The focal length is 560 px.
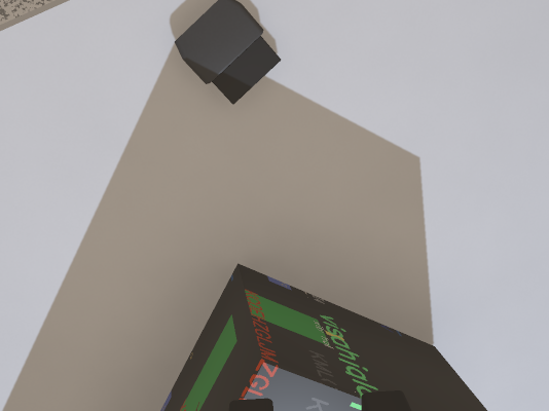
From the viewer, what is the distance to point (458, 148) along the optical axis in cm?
22.1

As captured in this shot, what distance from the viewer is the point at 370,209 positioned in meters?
0.222

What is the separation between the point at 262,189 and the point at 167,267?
0.047m

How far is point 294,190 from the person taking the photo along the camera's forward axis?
215mm

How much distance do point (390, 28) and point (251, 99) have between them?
0.186 ft

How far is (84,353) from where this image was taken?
22.0 centimetres

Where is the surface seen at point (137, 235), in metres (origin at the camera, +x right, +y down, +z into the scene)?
(-0.051, 0.011, 0.210)

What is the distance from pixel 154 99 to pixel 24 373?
0.385ft

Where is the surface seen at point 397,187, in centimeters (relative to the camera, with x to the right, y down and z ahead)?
(4.8, -0.7, 22.1)

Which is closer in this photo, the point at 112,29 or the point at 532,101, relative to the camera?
the point at 112,29

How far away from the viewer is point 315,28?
0.652 feet

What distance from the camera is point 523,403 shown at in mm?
263

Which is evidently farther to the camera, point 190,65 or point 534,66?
point 534,66

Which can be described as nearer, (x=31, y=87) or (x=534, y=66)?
(x=31, y=87)

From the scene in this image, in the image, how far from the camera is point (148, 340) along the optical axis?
0.223m

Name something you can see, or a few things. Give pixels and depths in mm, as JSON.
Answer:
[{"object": "plug", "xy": [227, 48], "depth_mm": 189}]

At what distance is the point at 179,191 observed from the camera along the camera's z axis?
8.18 inches

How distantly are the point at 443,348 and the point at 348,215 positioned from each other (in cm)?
7.8
